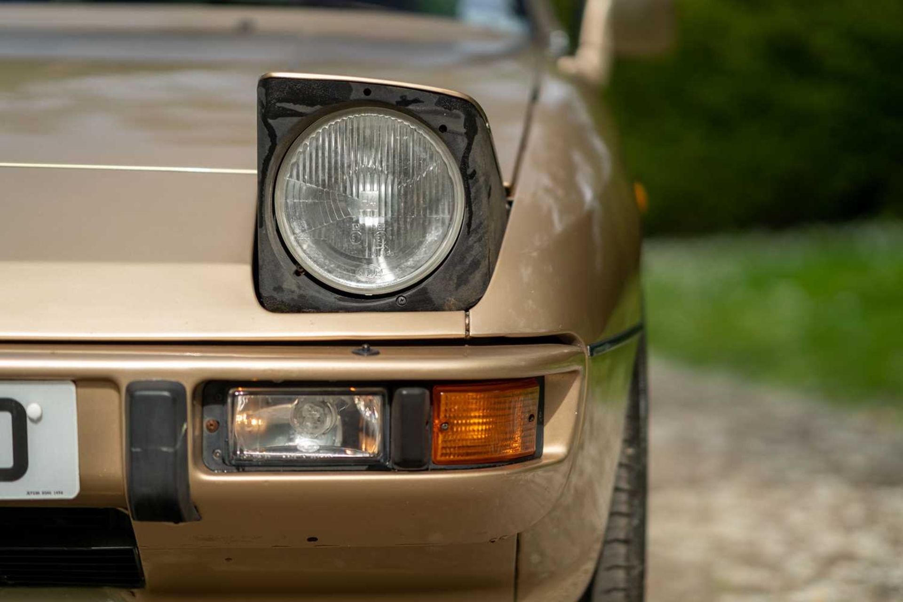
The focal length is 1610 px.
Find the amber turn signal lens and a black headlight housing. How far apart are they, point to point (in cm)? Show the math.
Amber turn signal lens: pixel (485, 422), depth ≈ 152.7 cm
Black headlight housing: pixel (420, 106), depth ≈ 152.5 cm
Gap in the image plane ≈ 30.6 cm
Depth gap = 152.7 − 152.5 = 0.2 cm
Distance = √(gap in the image plane² + depth gap²) = √(30.6² + 0.2²) = 30.6 cm
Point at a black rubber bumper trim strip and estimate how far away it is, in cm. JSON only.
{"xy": [158, 453], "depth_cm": 147.9}
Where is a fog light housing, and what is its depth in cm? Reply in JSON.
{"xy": [305, 425], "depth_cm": 151.6}
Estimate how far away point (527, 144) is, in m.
1.71
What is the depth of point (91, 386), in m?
1.49
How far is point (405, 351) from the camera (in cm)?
151.0
